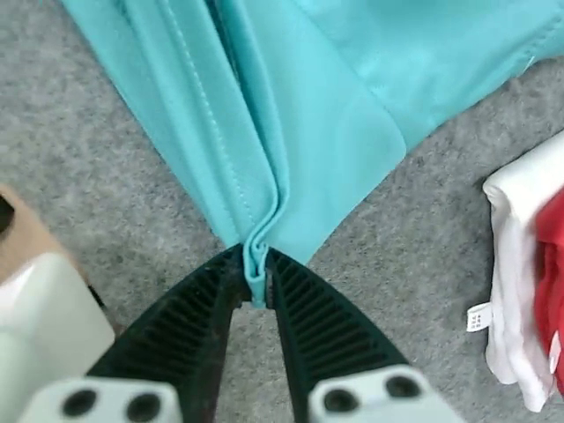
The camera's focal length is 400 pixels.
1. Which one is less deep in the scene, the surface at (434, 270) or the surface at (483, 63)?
surface at (483, 63)
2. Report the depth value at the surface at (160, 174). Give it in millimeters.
152
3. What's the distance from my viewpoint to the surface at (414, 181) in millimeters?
185
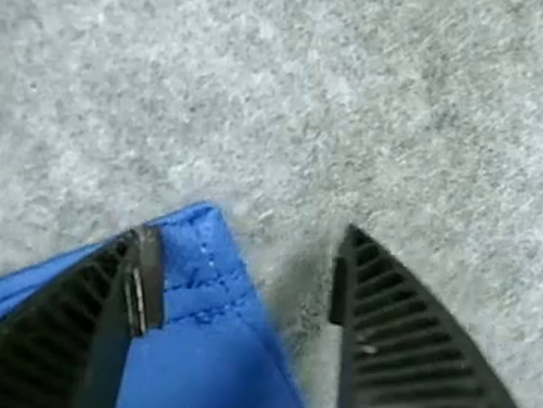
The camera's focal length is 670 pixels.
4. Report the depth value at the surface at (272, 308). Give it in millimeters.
149
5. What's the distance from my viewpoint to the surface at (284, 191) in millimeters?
143
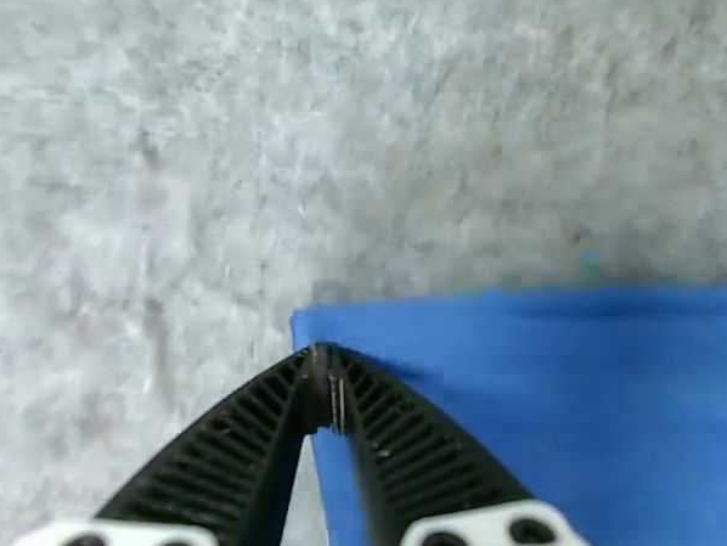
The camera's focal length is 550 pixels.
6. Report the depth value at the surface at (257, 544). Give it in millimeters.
83
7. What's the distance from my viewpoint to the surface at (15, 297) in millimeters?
128
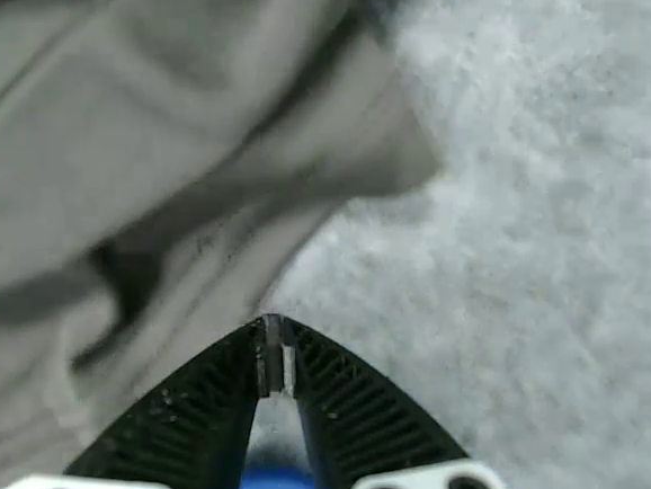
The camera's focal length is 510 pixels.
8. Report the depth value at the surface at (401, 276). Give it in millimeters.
130
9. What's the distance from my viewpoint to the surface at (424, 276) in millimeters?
130
